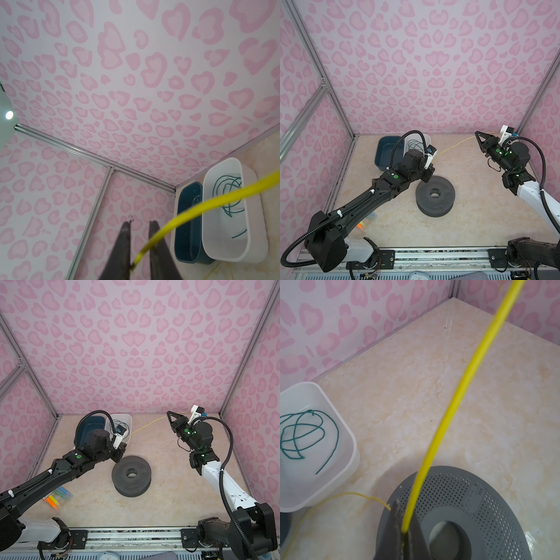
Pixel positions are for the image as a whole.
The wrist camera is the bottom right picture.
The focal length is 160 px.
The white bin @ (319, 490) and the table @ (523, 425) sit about 0.431 meters from each other.
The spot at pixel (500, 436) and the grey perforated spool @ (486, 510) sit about 0.177 meters from each other.
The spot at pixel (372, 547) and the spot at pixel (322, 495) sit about 0.119 meters from each other.
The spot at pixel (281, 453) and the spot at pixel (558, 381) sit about 0.696 meters from each other.
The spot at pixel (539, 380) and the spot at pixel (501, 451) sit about 0.232 meters from each other.
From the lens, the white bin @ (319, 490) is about 0.235 meters away.
